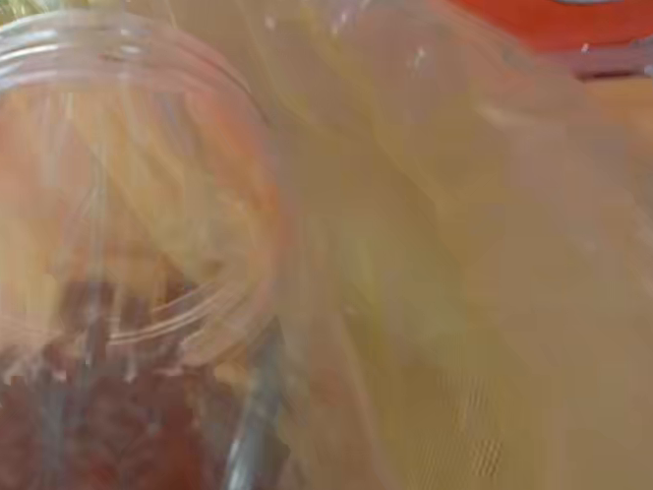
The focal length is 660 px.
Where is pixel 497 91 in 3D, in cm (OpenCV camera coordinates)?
(3.4, -3.3, 16.8)

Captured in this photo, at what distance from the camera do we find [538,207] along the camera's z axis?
0.162m

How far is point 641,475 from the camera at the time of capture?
14.8cm

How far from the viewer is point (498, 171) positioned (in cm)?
16.8

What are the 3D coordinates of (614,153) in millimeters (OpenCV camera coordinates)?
(54, -19, 167)

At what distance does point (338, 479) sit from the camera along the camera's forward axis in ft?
0.462

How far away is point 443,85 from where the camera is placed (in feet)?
0.574

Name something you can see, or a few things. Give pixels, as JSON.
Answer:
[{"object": "tea leaves", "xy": [95, 467]}]

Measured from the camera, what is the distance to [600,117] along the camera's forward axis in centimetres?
17.3

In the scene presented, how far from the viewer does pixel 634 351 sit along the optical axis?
0.152 meters

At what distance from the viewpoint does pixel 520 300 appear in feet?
0.554
